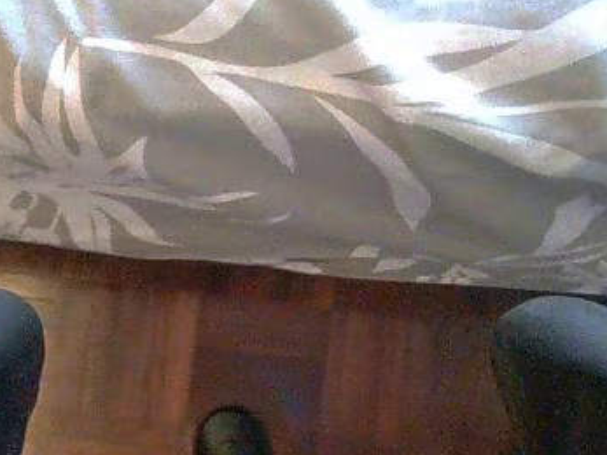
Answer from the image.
The distance between the lens and the surface at (200, 200) is 35 centimetres.
Of the surface at (397, 41) and the surface at (583, 401), the shallower in depth is the surface at (583, 401).
Straight-line distance, the surface at (160, 98) to the surface at (397, 41): 10 centimetres.
Seen from the camera, the surface at (258, 27) lies at a depth of 28 centimetres.
The Euclidean distance from the surface at (258, 27) to the surface at (590, 70) measures 13 centimetres.
The surface at (160, 98) appears at a camera distance of 29 centimetres.
